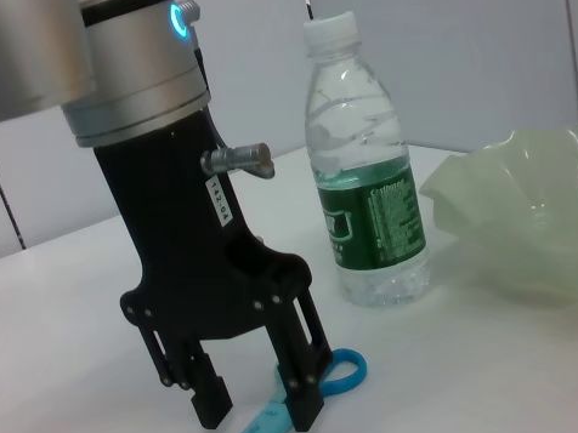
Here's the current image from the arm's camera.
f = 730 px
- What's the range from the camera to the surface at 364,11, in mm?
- 792 mm
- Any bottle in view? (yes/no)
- Yes
